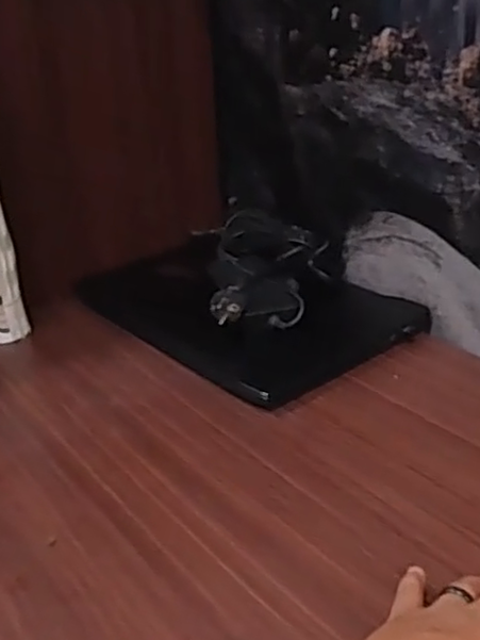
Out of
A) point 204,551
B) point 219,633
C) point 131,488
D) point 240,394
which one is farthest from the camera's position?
point 240,394

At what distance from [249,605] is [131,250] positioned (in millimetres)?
567

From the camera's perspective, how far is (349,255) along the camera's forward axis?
90.7 centimetres

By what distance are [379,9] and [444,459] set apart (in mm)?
463

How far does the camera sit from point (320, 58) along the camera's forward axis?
2.720ft

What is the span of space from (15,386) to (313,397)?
319mm

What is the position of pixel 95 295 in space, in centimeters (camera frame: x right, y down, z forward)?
(-18.6, -3.2, 91.4)

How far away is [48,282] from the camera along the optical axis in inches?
34.79

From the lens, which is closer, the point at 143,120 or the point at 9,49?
the point at 9,49

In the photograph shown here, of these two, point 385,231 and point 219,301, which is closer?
point 219,301

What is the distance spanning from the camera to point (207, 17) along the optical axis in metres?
0.97

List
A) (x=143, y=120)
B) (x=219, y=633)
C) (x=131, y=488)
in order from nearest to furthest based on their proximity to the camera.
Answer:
(x=219, y=633), (x=131, y=488), (x=143, y=120)

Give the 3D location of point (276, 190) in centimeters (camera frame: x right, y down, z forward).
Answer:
(5.1, -18.3, 100.0)

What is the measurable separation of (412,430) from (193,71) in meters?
0.59

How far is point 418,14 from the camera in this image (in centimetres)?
71.1

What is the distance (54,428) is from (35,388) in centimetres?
8.9

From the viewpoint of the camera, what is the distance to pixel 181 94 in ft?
3.19

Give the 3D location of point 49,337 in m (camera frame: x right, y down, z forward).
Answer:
(-0.228, 0.020, 0.854)

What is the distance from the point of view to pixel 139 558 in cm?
53.9

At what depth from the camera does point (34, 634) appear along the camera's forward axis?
487mm

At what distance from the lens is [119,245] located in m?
0.95

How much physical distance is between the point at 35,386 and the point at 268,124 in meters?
0.47
